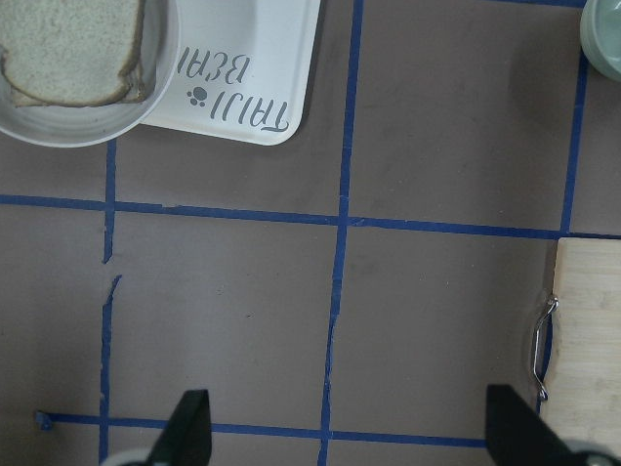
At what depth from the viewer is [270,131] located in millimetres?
467

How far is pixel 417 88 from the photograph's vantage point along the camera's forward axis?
1.528 feet

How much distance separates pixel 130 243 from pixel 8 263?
13.1cm

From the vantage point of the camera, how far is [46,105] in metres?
0.396

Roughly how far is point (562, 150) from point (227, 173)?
0.351 m

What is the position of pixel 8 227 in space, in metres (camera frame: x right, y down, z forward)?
(-0.316, -0.006, 0.474)

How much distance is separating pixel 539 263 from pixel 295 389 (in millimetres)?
296

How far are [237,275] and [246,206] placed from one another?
7.5cm

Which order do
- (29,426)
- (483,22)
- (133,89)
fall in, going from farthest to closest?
(29,426), (483,22), (133,89)

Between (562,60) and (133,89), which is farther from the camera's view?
(562,60)

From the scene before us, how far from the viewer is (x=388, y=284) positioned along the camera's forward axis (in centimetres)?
48.7

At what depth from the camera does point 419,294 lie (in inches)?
19.21

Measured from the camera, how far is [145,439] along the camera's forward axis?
1.647ft

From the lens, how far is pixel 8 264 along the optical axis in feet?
1.568

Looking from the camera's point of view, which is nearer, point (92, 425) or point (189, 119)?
point (189, 119)

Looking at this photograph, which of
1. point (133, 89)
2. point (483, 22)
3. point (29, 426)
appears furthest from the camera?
point (29, 426)

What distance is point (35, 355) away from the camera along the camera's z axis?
1.606 ft

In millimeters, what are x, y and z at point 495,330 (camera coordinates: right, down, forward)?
(201, 106, 492)

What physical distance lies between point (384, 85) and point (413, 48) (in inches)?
1.85

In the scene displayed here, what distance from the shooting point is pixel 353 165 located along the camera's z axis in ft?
1.553

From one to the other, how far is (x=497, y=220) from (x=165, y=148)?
355 mm

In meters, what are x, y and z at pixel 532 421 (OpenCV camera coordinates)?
(0.059, 0.050, 0.119)

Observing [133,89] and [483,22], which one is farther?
[483,22]
